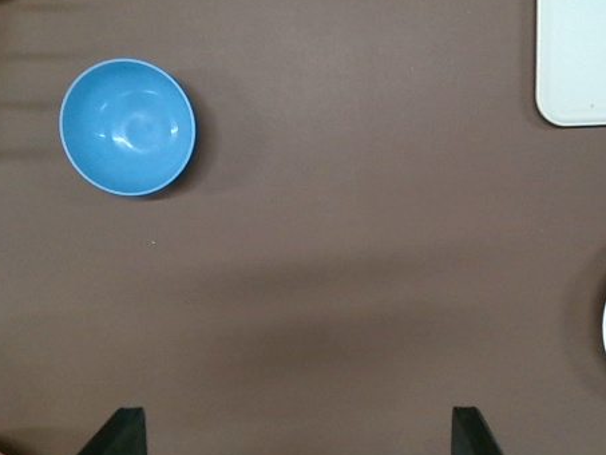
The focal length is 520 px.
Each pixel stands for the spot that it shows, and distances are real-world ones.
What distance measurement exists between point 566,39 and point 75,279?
23.88 inches

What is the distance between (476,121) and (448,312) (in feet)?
0.72

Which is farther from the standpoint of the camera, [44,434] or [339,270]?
[44,434]

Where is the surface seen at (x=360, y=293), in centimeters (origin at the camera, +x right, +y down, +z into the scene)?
(6.6, 7.6, 59.2)

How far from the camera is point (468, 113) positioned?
0.56 metres

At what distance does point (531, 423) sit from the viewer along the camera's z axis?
0.61m

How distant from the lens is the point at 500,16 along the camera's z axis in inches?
21.29

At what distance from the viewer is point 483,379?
1.971ft

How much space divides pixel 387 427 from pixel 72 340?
1.252ft

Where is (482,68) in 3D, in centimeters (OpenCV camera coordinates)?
(19.5, -17.2, 55.0)

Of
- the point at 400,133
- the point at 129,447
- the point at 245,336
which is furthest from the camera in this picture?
the point at 245,336

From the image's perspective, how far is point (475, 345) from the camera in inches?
23.44

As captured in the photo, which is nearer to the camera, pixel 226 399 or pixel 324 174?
pixel 324 174

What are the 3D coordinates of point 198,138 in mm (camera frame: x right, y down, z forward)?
(-113, -97, 573)

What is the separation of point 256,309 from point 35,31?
38.4 centimetres

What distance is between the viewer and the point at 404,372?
603mm

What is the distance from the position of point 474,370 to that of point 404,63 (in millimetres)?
360

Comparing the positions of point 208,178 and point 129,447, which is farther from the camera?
point 208,178

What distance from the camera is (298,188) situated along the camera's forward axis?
22.71 inches

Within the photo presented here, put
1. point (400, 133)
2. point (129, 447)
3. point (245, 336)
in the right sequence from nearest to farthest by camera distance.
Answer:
point (129, 447) → point (400, 133) → point (245, 336)

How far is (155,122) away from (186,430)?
0.36 m

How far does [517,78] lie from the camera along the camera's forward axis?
1.803 feet

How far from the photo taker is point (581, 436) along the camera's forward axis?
1.992 feet
